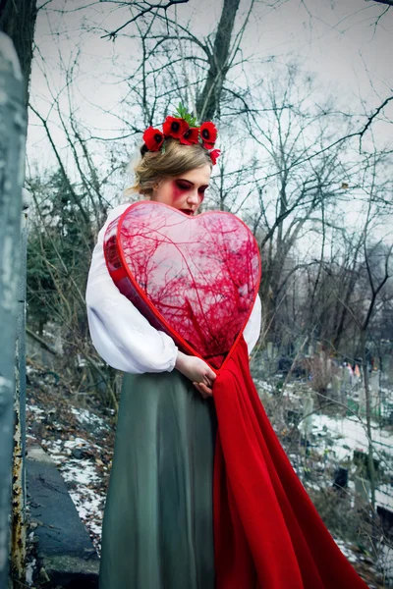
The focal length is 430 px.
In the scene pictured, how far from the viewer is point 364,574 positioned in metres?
2.90

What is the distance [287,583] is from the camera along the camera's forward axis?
130 centimetres

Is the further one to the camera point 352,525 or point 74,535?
point 352,525

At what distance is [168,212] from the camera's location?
1.54 m

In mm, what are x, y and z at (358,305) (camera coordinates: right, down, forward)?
(1580, 110, 4211)

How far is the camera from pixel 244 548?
1374 mm

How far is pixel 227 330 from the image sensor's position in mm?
1575

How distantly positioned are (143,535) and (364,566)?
249 centimetres

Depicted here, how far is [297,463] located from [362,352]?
1572mm

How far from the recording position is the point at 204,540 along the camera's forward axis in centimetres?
142

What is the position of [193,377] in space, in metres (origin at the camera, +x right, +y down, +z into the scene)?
(-0.01, 0.28, 1.44)

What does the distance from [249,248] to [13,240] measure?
1.16m

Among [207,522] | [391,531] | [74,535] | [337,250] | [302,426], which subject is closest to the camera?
[207,522]

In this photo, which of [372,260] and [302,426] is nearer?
[372,260]

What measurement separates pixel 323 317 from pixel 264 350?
0.67 m

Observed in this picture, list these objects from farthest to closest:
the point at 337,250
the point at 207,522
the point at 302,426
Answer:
the point at 302,426 → the point at 337,250 → the point at 207,522

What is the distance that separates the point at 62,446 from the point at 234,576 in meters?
2.62

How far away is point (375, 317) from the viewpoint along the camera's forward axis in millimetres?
4055

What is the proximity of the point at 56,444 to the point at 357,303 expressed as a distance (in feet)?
9.96

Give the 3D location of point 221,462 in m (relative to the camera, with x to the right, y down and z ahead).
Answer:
(0.09, 0.58, 1.48)

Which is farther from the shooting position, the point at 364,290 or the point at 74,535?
the point at 364,290

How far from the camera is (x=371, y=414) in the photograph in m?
4.23

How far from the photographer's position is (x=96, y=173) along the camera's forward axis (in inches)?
158
